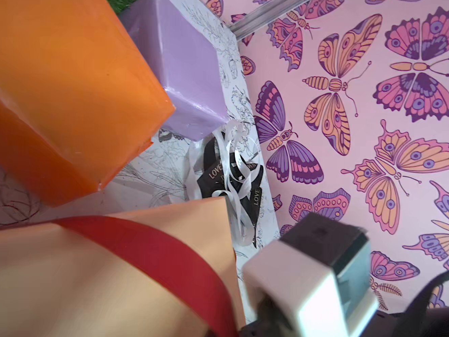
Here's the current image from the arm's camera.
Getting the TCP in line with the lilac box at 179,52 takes 8.5 cm left and 9.5 cm up.
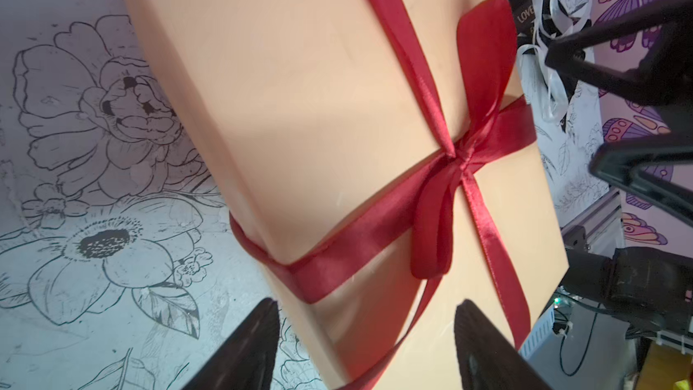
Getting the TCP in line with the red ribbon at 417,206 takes 2.0 cm right and 1.6 cm up.
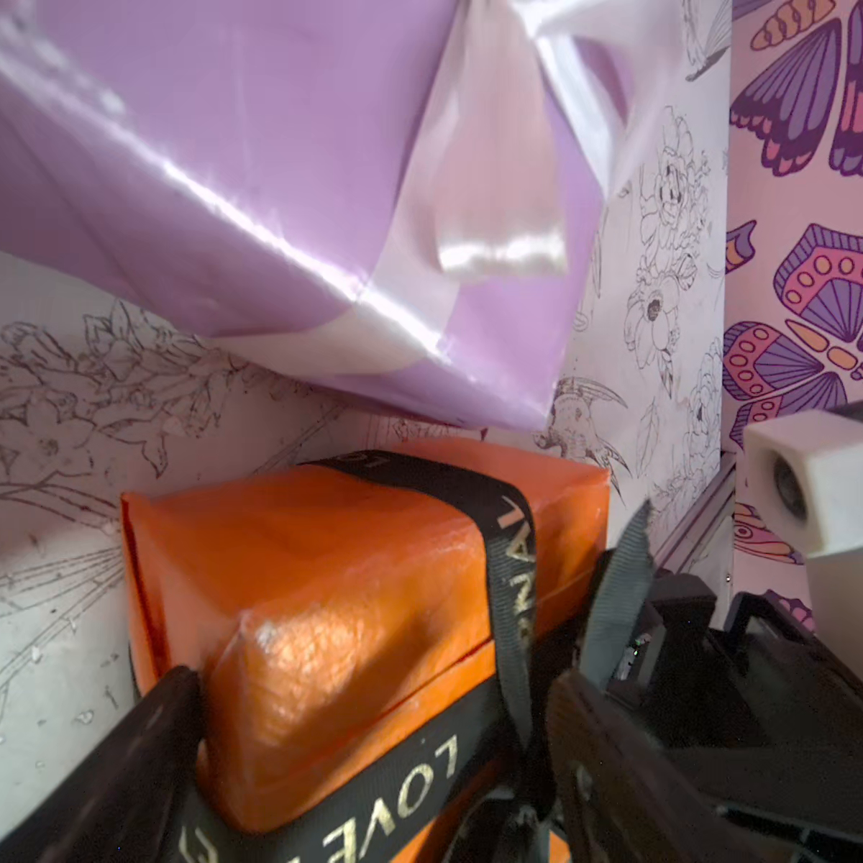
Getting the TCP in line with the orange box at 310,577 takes 1.3 cm left and 2.5 cm up.
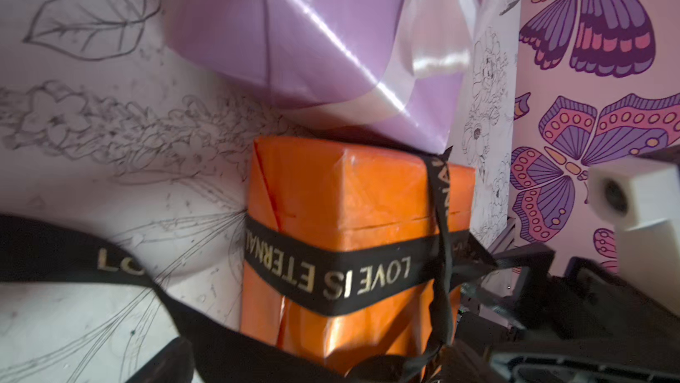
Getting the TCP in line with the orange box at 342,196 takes 0.9 cm right and 4.0 cm up.
